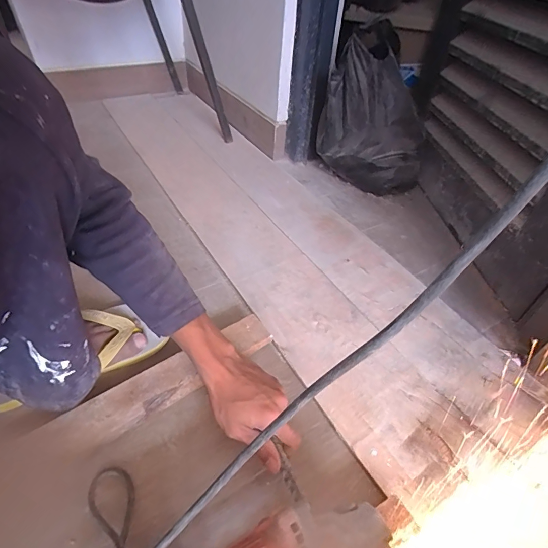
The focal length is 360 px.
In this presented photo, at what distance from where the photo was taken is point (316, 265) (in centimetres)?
65.8

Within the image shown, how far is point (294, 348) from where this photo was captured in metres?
0.524

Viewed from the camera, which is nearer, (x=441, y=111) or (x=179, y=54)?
(x=441, y=111)

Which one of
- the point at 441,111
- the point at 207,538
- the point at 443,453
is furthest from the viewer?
the point at 441,111

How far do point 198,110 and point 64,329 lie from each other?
1112 mm

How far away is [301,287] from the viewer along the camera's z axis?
613 mm

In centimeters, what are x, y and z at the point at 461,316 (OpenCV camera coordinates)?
(31.0, 7.0, 59.4)

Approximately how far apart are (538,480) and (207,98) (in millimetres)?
1308

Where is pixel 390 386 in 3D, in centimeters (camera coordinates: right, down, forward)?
(15.7, 15.2, 48.7)

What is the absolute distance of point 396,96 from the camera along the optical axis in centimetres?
77.9

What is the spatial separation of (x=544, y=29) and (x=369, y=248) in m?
0.432

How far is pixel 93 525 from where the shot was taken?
1.190 ft

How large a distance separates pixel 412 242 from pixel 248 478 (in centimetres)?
55.4

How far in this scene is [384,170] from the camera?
0.838m

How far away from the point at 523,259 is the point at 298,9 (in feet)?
2.078

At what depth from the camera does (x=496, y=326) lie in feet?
1.949

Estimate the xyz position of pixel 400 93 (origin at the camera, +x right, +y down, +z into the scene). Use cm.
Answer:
(27.2, -38.9, 77.6)

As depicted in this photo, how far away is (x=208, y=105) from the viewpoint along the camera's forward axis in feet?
3.972

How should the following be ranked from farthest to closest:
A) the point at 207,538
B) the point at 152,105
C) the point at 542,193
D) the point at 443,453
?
1. the point at 152,105
2. the point at 542,193
3. the point at 443,453
4. the point at 207,538

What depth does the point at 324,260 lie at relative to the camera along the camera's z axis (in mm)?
667

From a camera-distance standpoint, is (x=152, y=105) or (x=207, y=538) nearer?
(x=207, y=538)

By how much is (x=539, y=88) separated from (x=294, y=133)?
0.511 m

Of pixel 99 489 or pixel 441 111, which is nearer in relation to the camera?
pixel 99 489
